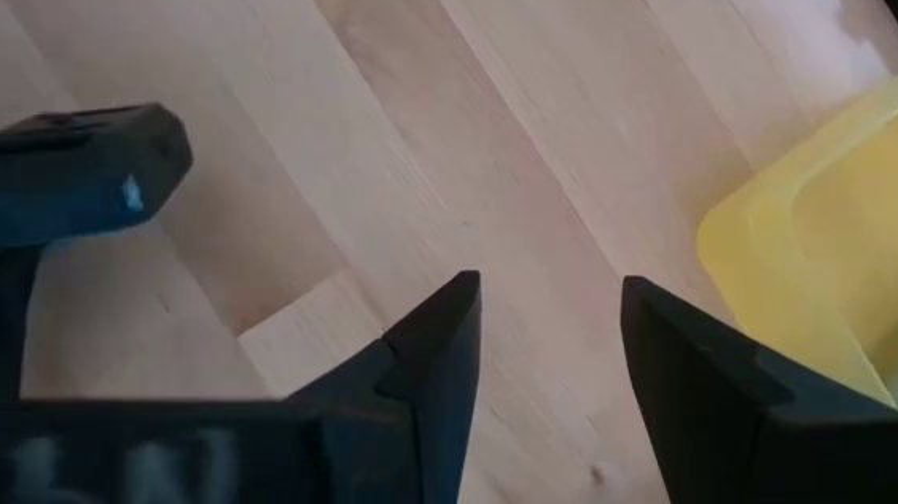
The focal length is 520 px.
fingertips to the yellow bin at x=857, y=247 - 23.3 centimeters
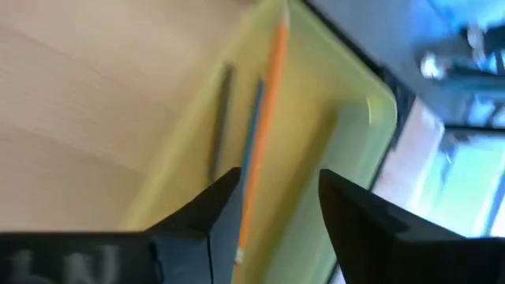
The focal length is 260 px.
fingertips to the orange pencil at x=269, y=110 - 10.8 centimeters
